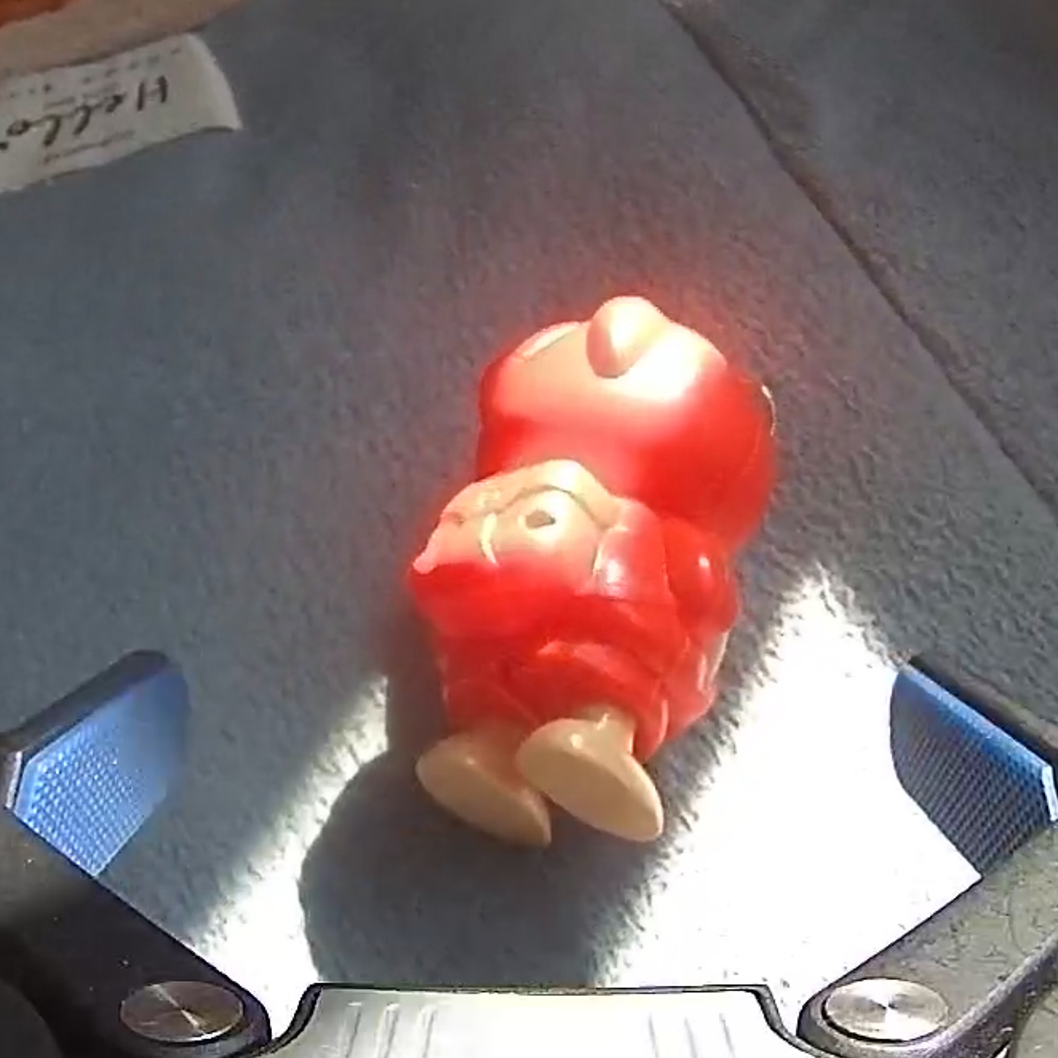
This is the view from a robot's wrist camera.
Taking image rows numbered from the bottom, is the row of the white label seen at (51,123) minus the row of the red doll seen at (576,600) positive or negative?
positive

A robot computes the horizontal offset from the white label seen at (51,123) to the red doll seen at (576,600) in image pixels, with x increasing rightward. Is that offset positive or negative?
positive

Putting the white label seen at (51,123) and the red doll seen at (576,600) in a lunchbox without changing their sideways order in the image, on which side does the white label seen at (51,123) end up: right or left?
left

